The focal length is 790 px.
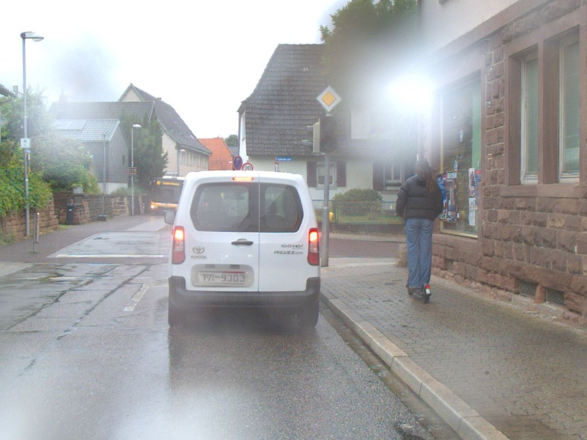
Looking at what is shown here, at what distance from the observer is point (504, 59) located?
10761 millimetres

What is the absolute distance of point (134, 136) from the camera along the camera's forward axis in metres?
65.8

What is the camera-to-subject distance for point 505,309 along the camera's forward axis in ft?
31.8

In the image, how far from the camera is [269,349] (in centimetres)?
805

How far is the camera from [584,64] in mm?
8486

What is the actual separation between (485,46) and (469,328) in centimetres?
459

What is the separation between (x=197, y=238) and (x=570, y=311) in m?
4.21

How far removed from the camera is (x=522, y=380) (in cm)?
624

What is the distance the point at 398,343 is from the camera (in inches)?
308

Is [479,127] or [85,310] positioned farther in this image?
[479,127]

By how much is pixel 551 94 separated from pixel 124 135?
181 ft

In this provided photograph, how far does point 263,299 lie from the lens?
874 centimetres

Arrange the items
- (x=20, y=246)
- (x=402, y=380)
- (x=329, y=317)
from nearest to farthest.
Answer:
(x=402, y=380)
(x=329, y=317)
(x=20, y=246)

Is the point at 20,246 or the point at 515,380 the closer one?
the point at 515,380

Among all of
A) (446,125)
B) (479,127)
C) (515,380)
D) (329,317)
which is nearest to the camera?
(515,380)

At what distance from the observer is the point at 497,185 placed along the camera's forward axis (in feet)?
36.2

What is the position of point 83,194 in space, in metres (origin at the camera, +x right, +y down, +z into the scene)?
(-11.06, -1.30, 41.57)

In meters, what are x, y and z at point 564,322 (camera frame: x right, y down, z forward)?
(2.93, 1.06, 8.59)

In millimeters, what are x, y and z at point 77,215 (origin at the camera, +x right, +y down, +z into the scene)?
(-10210, -192, 37343)

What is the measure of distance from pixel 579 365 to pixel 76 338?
511cm

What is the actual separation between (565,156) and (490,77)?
2235 mm

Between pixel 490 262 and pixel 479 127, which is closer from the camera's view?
pixel 490 262

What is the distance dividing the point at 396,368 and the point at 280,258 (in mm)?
2084
